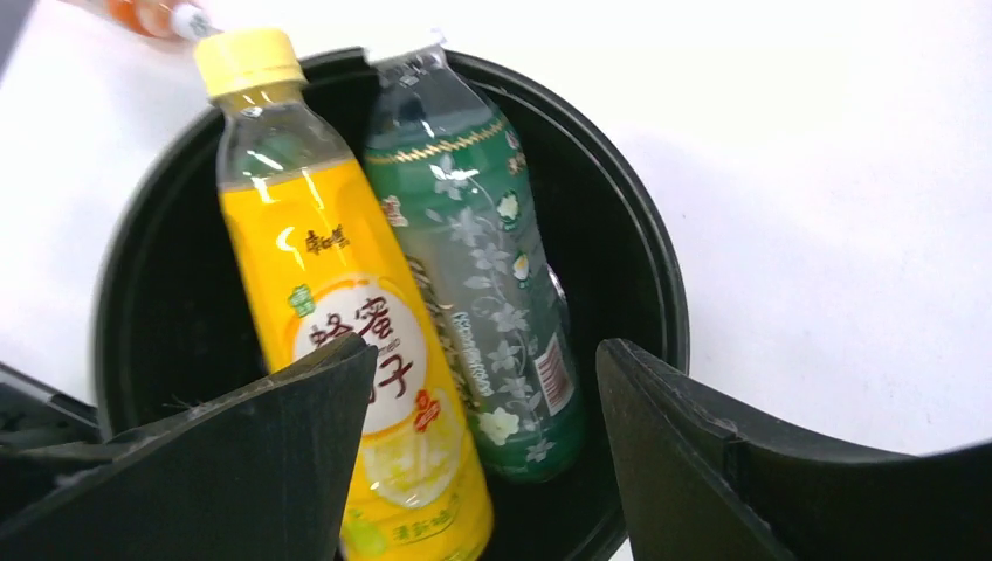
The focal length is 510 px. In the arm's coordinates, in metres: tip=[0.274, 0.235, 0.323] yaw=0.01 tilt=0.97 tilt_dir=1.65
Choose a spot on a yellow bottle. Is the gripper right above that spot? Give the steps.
Yellow bottle: pixel (325, 271)
Spot straight below the gripper: (521, 330)
Gap right in the image ≈ -0.062 m
Gap up in the image ≈ 0.024 m
Image right, in the arm's axes = (cos(yaw), sin(yaw)) = (cos(0.01), sin(0.01)) = (1.000, 0.010)
Image up, in the arm's axes = (-sin(yaw), cos(yaw)) = (-0.010, 1.000)
Move = gap right × image right + gap up × image up = -0.062 × (1.000, 0.010) + 0.024 × (-0.010, 1.000) = (-0.062, 0.023) m
Target = tip + move = (0.274, 0.235) + (-0.062, 0.023) = (0.212, 0.258) m
Distance to move = √((-0.062)² + 0.023²) = 0.066 m
Lined up (within 0.02 m)? 0.066 ≥ 0.02, so no
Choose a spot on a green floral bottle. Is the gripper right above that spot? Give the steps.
Green floral bottle: pixel (446, 163)
Spot straight below the gripper: (521, 330)
Gap right in the image ≈ -0.020 m
Gap up in the image ≈ 0.068 m
Image right, in the arm's axes = (cos(yaw), sin(yaw)) = (cos(0.01), sin(0.01)) = (1.000, 0.010)
Image up, in the arm's axes = (-sin(yaw), cos(yaw)) = (-0.010, 1.000)
Move = gap right × image right + gap up × image up = -0.020 × (1.000, 0.010) + 0.068 × (-0.010, 1.000) = (-0.021, 0.068) m
Target = tip + move = (0.274, 0.235) + (-0.021, 0.068) = (0.253, 0.303) m
Distance to move = √((-0.021)² + 0.068²) = 0.071 m
Lined up (within 0.02 m)? 0.071 ≥ 0.02, so no
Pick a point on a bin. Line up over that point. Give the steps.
Bin: pixel (184, 279)
Spot straight below the gripper: (521, 330)
Gap right in the image ≈ -0.144 m
Gap up in the image ≈ 0.023 m
Image right, in the arm's axes = (cos(yaw), sin(yaw)) = (cos(0.01), sin(0.01)) = (1.000, 0.010)
Image up, in the arm's axes = (-sin(yaw), cos(yaw)) = (-0.010, 1.000)
Move = gap right × image right + gap up × image up = -0.144 × (1.000, 0.010) + 0.023 × (-0.010, 1.000) = (-0.144, 0.022) m
Target = tip + move = (0.274, 0.235) + (-0.144, 0.022) = (0.130, 0.257) m
Distance to move = √((-0.144)² + 0.022²) = 0.146 m
Lined up already (within 0.02 m)? 0.146 ≥ 0.02, so no
